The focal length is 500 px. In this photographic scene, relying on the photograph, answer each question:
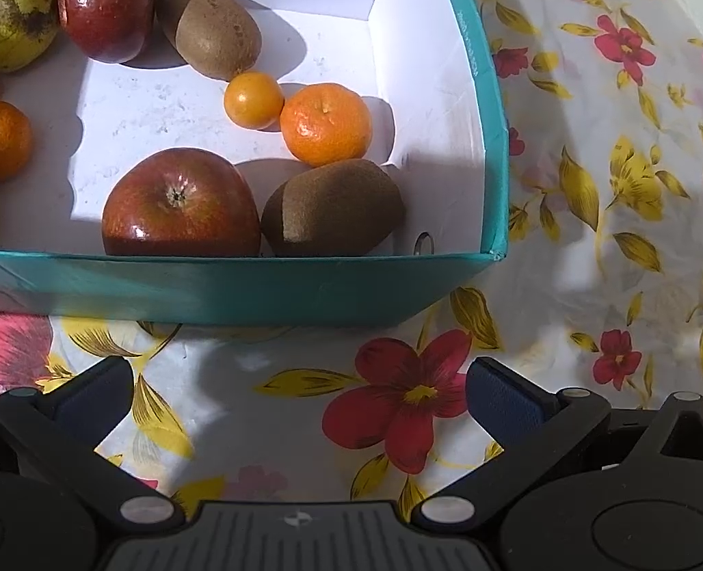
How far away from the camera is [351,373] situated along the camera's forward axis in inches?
9.50

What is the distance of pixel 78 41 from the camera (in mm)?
215

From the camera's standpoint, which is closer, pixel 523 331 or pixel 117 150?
pixel 117 150

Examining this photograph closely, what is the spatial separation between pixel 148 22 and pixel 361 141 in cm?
12.8

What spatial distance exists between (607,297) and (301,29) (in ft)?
0.823

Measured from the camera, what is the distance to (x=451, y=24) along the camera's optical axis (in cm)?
19.6

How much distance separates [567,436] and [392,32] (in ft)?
0.833

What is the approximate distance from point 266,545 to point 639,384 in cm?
30.1

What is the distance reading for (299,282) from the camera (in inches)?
6.22

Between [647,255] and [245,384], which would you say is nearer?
[245,384]

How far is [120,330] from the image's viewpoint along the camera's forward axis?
22.0cm

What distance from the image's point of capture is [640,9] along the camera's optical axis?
38.8 cm

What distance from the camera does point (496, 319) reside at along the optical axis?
26.6 centimetres

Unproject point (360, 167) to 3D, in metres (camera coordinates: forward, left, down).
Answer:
(0.231, -0.005, -0.054)

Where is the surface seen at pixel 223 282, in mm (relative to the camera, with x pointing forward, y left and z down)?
(155, 40, -1)

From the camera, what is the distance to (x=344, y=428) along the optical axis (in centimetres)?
23.4

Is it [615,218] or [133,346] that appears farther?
[615,218]

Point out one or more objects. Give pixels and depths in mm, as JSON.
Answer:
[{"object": "floral cloth", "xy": [633, 189], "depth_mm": 318}, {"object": "teal box", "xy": [154, 288], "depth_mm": 158}]
